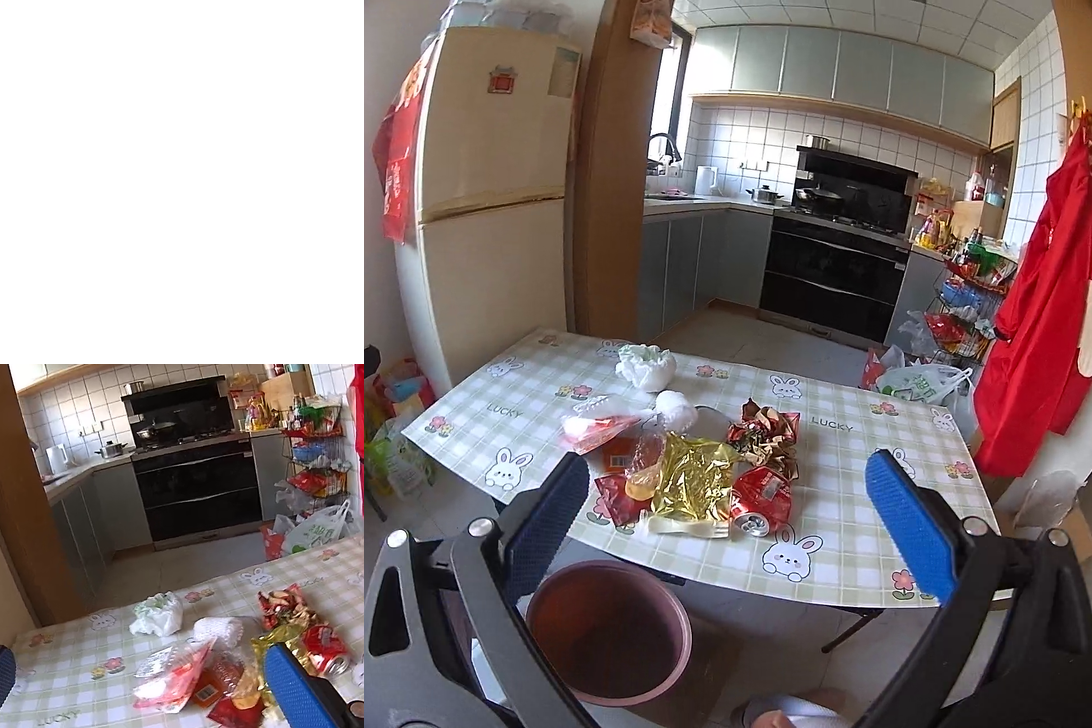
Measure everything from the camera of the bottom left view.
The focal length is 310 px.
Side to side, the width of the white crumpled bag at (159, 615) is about 11 cm.
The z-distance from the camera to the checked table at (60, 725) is 52 cm.
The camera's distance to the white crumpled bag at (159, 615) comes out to 67 cm.
